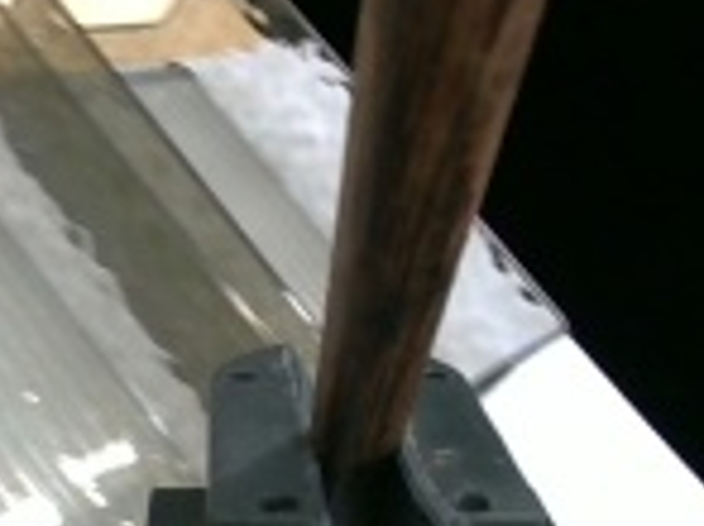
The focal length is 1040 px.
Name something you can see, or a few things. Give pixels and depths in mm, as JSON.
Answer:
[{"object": "dark brown wooden stick", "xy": [438, 93], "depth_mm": 59}]

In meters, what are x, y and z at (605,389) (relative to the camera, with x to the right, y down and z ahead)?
(0.149, 0.077, 0.632)

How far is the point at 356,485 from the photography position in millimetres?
90

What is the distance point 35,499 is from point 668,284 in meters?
0.996

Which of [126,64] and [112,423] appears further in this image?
[126,64]

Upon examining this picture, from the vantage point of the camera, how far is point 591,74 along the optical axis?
122.2 cm

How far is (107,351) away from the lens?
0.420m

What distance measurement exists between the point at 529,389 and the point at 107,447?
10.78 inches

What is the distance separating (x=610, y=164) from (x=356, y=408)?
3.923 ft

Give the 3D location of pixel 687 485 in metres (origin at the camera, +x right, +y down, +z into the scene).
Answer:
(0.193, 0.131, 0.617)

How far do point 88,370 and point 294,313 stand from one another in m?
0.089

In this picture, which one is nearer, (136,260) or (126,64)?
(136,260)

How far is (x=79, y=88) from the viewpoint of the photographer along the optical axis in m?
0.434

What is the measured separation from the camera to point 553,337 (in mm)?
490

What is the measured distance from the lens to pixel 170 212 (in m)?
0.385

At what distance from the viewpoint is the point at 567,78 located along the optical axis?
123.4 cm

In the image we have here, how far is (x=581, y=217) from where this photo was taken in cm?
126.8
